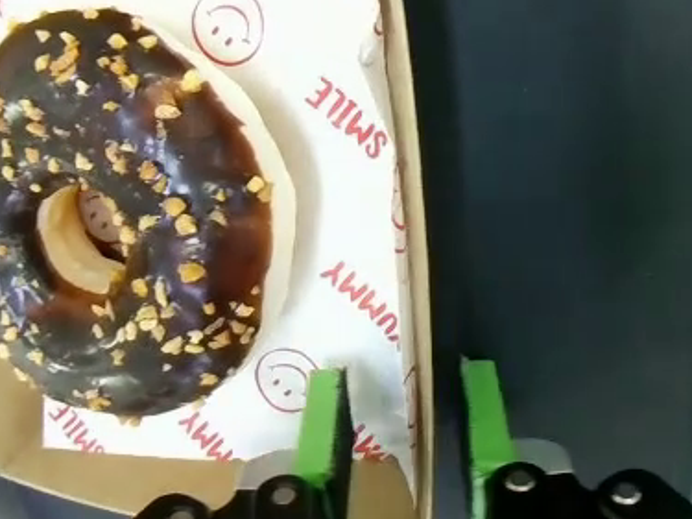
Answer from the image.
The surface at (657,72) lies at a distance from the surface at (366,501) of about 122 millimetres.
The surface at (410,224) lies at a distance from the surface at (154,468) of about 103 millimetres.
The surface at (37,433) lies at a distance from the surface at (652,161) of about 183 millimetres.
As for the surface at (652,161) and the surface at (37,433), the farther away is the surface at (37,433).
